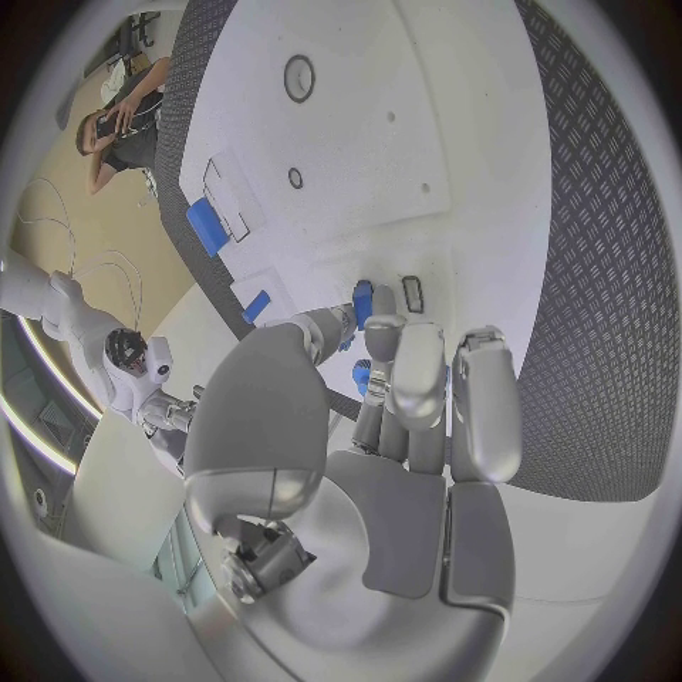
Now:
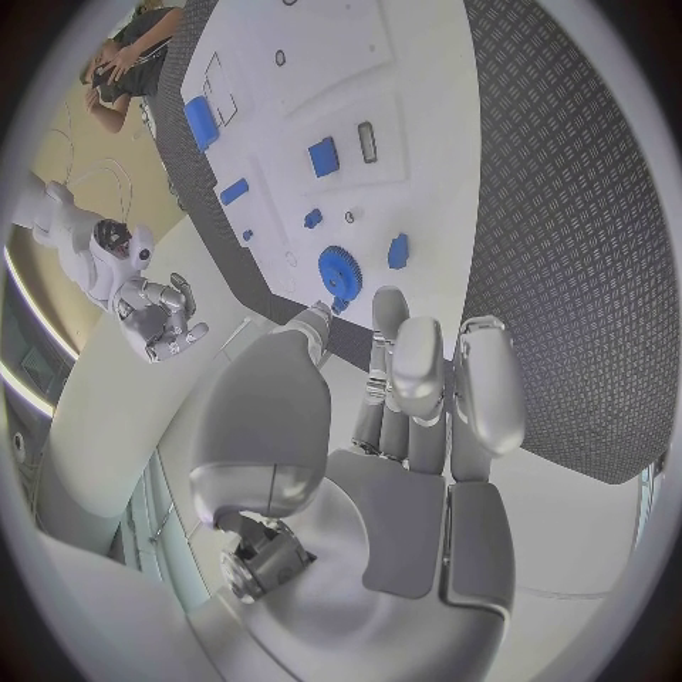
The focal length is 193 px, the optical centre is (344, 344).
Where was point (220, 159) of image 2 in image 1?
[235, 265]
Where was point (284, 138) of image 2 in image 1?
[309, 264]
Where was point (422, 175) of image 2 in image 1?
[471, 326]
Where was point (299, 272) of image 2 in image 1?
[330, 371]
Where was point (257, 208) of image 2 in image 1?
[283, 318]
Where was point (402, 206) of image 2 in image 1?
[447, 347]
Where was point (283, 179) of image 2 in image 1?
[310, 300]
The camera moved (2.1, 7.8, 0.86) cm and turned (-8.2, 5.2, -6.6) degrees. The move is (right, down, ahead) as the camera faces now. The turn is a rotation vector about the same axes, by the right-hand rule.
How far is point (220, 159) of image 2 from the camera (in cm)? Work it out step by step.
Same point in image 1: (235, 265)
Lens distortion: too large to triangulate
Depth by eye: about 20.9 cm
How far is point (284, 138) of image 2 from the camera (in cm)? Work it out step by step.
Same point in image 1: (309, 264)
Lens distortion: too large to triangulate
Depth by eye: about 14.3 cm
